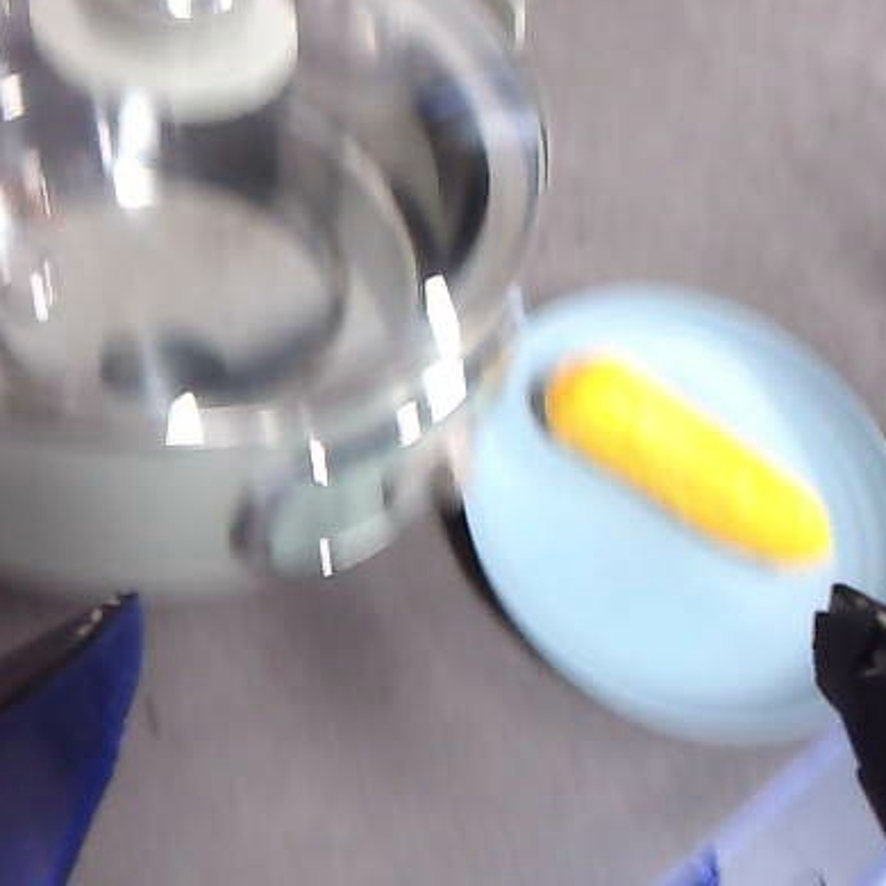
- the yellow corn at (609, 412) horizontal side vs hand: right
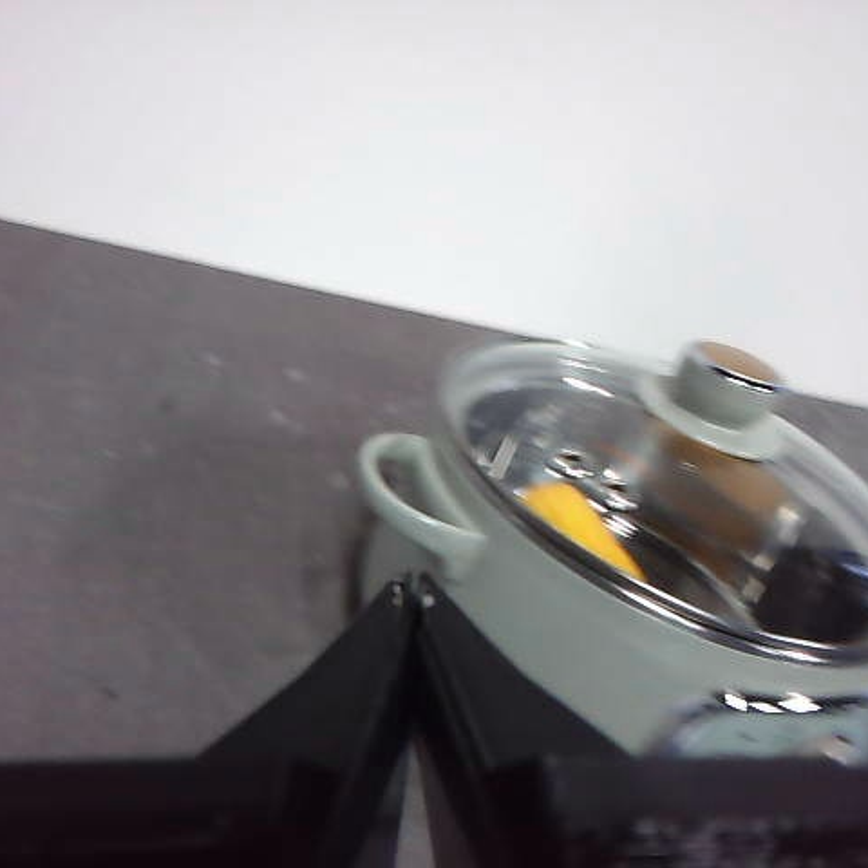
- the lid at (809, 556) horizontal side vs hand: right
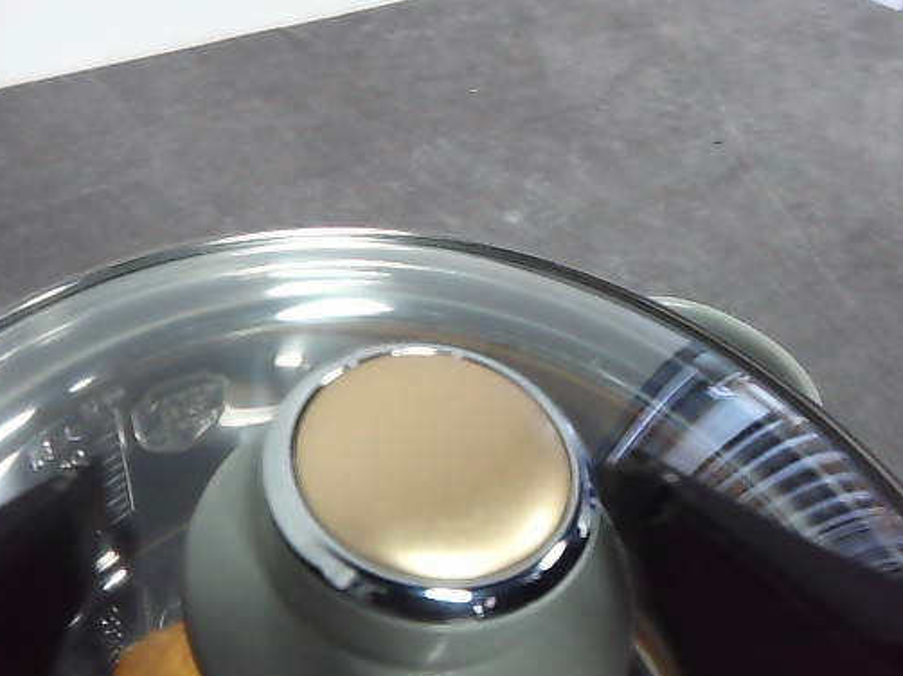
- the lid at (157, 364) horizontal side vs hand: left
